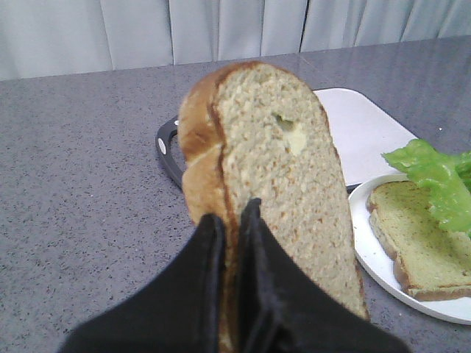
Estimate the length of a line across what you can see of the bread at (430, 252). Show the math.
True size ~ 13.4 cm
Opposite edges: (396, 182), (452, 298)
Apparent size = sqrt((452 - 396)**2 + (298 - 182)**2) = 129 px
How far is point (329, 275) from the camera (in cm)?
16.1
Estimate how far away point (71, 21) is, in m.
0.620
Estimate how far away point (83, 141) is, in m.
0.500
